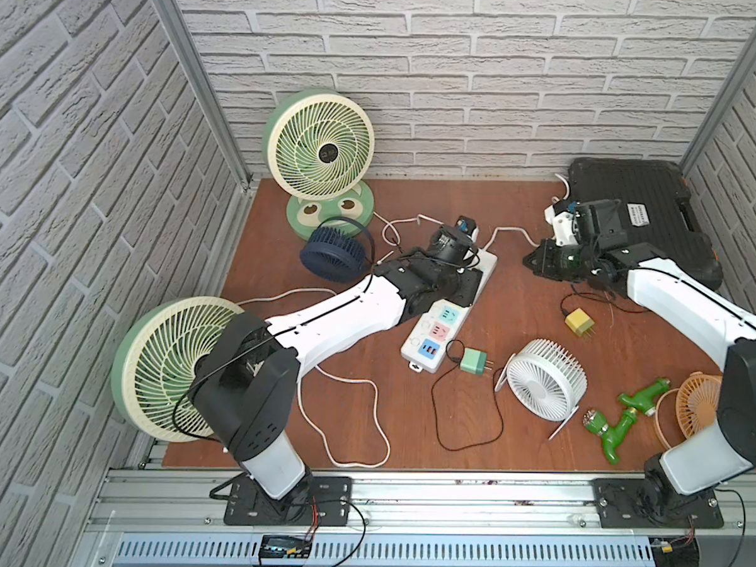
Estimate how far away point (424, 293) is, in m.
0.63
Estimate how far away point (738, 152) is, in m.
1.03
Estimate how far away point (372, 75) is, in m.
1.03
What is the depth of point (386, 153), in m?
1.21
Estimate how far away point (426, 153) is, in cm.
120.3
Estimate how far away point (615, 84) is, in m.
1.05
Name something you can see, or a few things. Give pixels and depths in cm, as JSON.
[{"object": "navy blue desk fan", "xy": [332, 253], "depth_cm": 92.9}, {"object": "green fan at back", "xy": [319, 143], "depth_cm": 93.0}, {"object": "white desk fan", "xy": [545, 380], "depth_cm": 76.7}]
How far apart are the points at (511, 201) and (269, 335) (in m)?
0.81
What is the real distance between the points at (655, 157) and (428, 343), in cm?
79.6
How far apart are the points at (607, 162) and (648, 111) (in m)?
0.15
